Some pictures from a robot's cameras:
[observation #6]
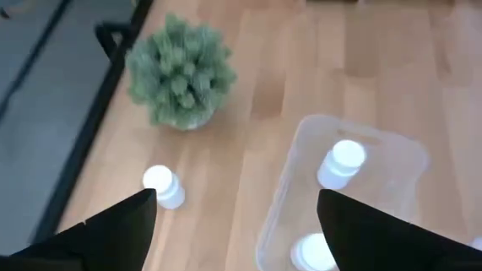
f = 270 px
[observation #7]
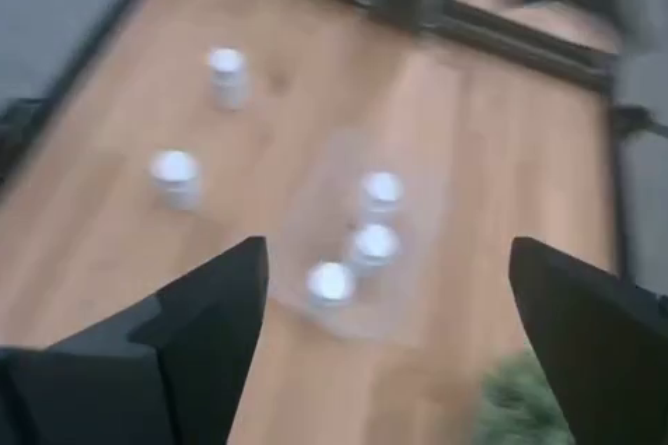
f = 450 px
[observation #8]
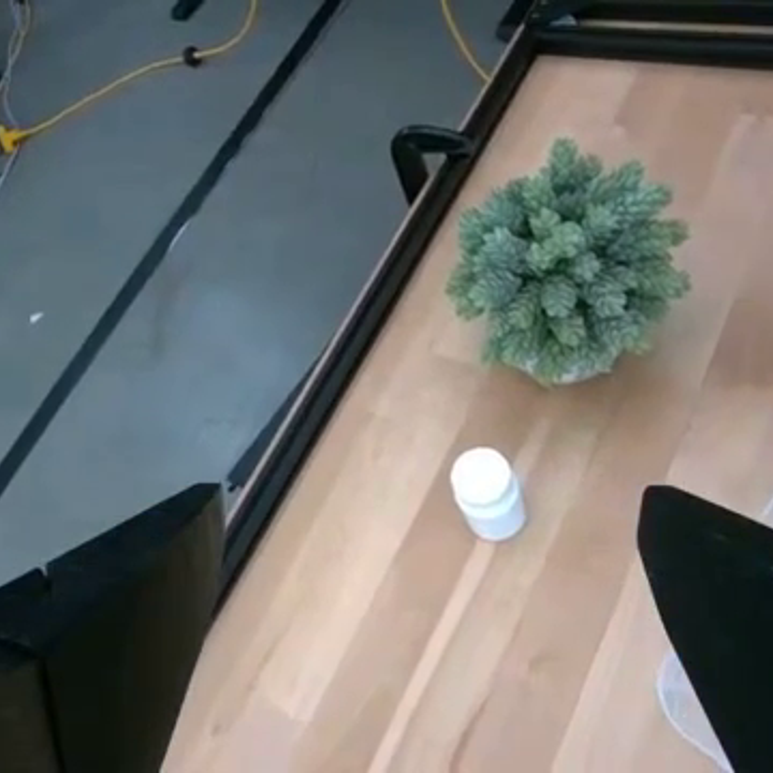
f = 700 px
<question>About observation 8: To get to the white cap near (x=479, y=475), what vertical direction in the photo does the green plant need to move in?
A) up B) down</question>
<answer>B) down</answer>
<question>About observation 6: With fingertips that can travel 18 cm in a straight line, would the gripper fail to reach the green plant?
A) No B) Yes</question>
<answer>B) Yes</answer>
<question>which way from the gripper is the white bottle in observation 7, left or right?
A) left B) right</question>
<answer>A) left</answer>
